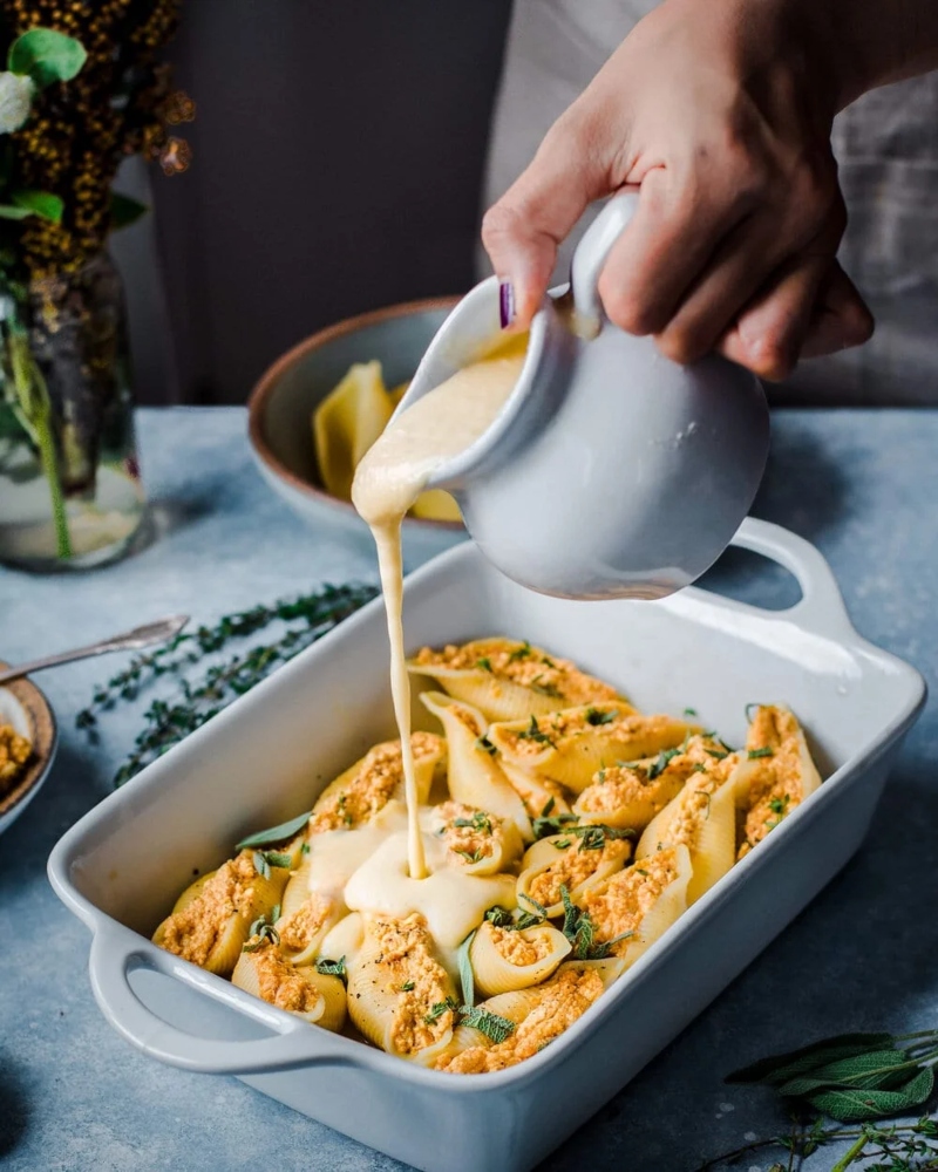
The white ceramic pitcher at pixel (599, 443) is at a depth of 58 centimeters.
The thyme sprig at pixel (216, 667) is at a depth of 82 centimeters.
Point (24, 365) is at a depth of 82 centimeters.
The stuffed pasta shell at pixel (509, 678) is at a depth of 78 centimeters.
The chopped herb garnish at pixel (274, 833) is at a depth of 71 centimeters.
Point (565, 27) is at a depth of 104 centimeters.
